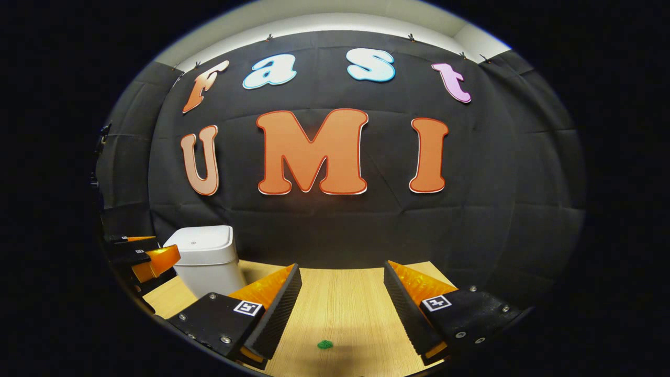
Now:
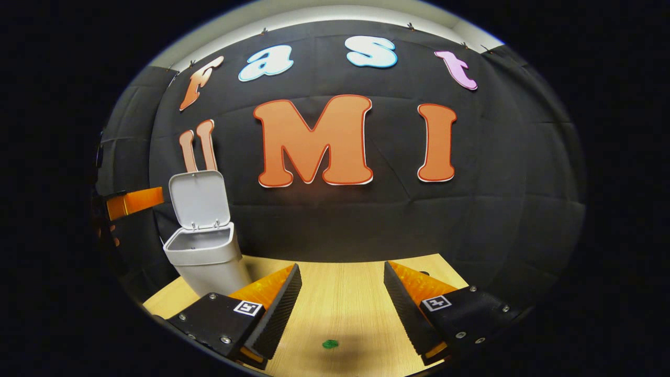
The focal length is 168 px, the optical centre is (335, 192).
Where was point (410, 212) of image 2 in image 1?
[402, 221]
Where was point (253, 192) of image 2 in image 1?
[252, 199]
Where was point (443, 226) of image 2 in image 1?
[434, 235]
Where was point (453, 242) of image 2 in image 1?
[444, 250]
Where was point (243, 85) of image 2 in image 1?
[247, 92]
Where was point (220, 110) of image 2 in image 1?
[224, 116]
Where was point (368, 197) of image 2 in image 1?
[362, 206]
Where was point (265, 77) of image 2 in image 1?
[268, 86]
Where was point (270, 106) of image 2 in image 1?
[272, 116]
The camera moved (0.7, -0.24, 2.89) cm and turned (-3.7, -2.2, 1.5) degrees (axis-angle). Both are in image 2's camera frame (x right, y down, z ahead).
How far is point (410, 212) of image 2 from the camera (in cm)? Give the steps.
Same point in image 1: (402, 221)
Lens distortion: small
Without the rotation = (402, 221) rotated by (3.7, 2.2, -1.5) degrees = (410, 208)
Parallax in y = 208 - 212 = -4 px, too small to triangulate
Depth by eye ≈ 52.6 cm
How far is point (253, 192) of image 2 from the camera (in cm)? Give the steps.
Same point in image 1: (252, 199)
Lens distortion: too large to triangulate
Depth by eye ≈ 53.7 cm
